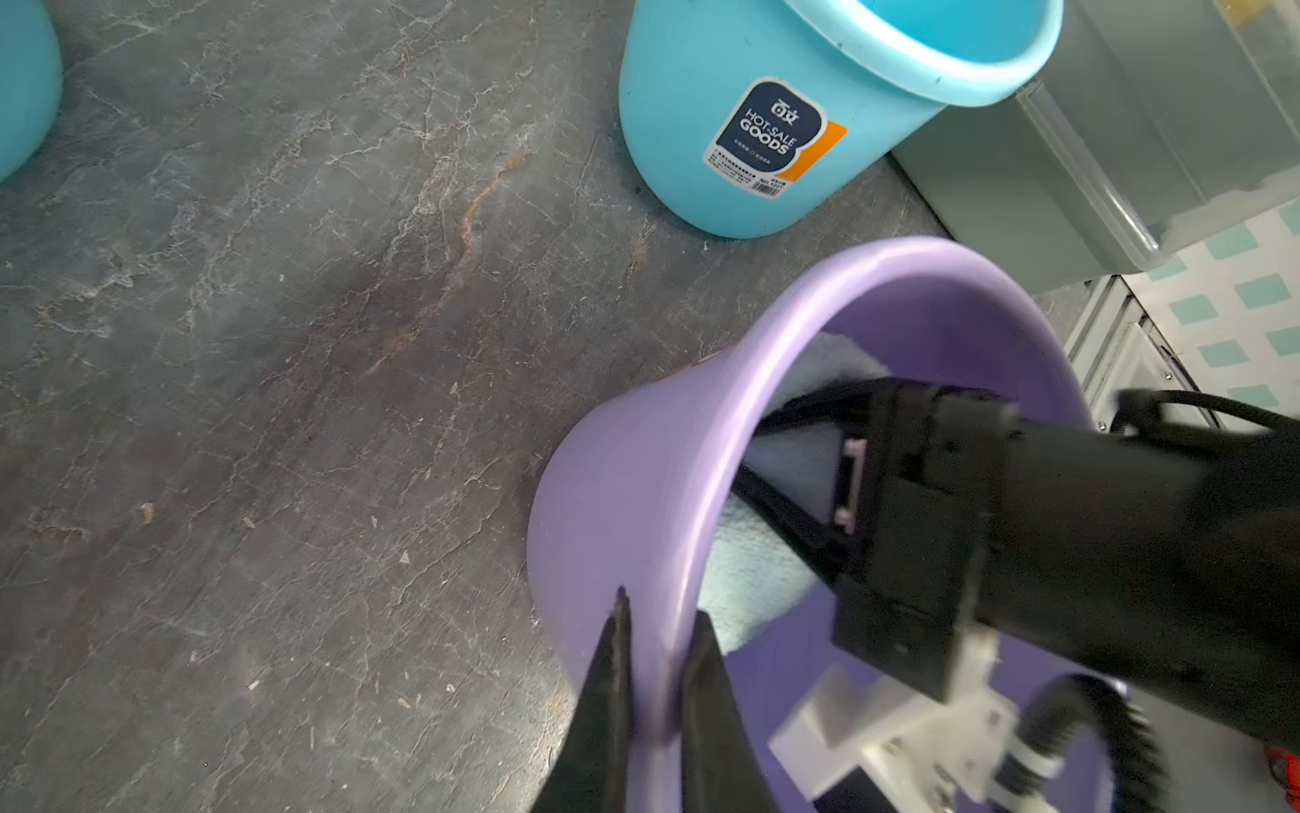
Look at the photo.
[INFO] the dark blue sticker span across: 38 mm.
